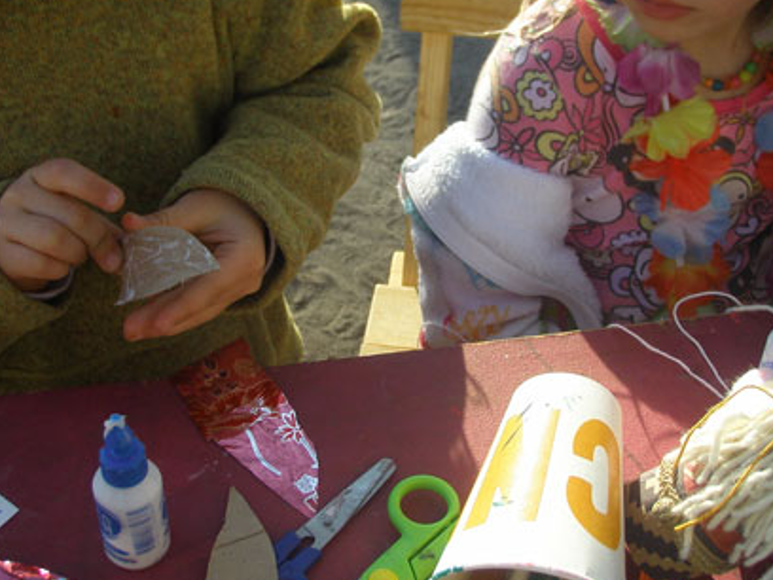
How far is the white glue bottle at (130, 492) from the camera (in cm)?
71.9
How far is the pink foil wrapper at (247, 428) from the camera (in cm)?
88.0
